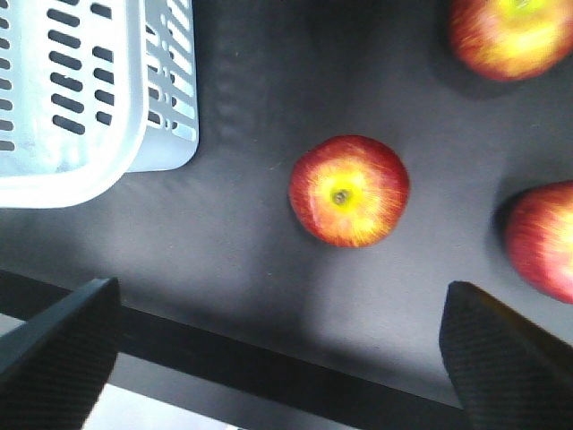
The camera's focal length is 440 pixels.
What's the depth of point x=42, y=217 in this frame in cm? Format: JSON
=> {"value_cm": 38.1}
Camera distance of point x=181, y=342 in cm? Format: JSON
=> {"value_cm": 32.7}
Is point x=352, y=227 farther from the camera than point x=75, y=101? Format: JSON
=> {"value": false}
Compare the depth of point x=555, y=348 and point x=216, y=74; which is closer to the camera? Format: JSON
=> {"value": "point x=555, y=348"}
camera to point x=47, y=269 distance pls
Use cm. Format: JSON
=> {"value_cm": 38.2}
how far is it point x=47, y=269 to point x=181, y=342
Use cm. Format: JSON
=> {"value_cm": 14.9}
What is the true 3D distance from point x=75, y=101 to point x=352, y=227 in cm? Format: JSON
=> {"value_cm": 25.9}
